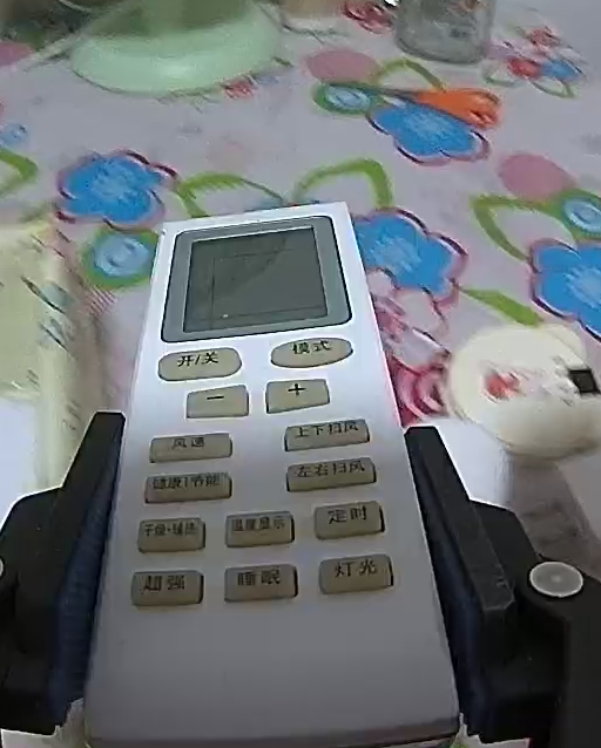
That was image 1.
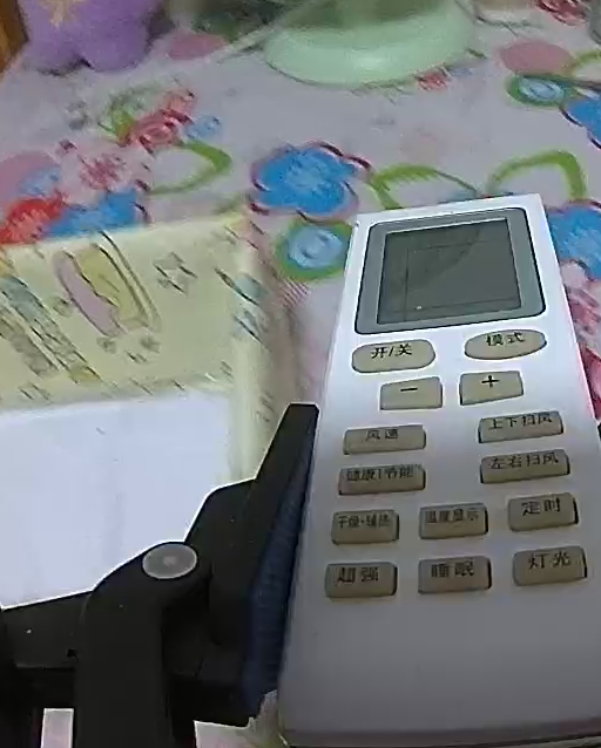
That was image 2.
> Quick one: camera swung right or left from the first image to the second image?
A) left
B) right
A)
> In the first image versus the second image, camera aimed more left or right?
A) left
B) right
B)
